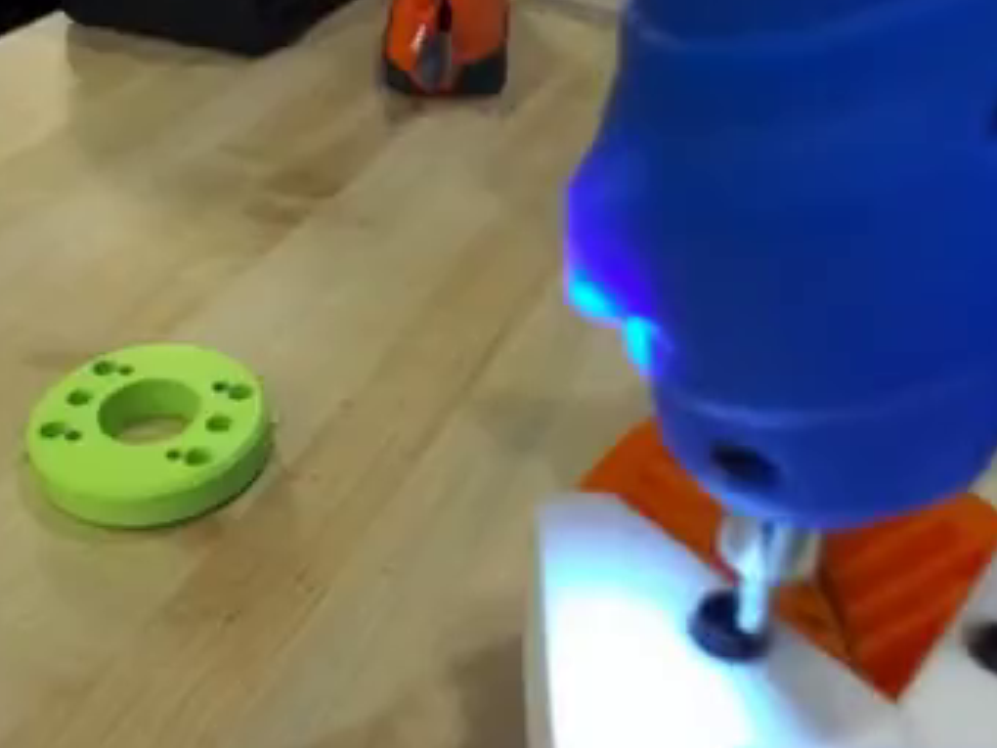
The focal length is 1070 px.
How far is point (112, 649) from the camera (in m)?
0.343
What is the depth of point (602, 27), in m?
0.807
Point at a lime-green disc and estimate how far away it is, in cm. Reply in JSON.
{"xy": [151, 426], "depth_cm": 42.5}
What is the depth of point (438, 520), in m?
0.394
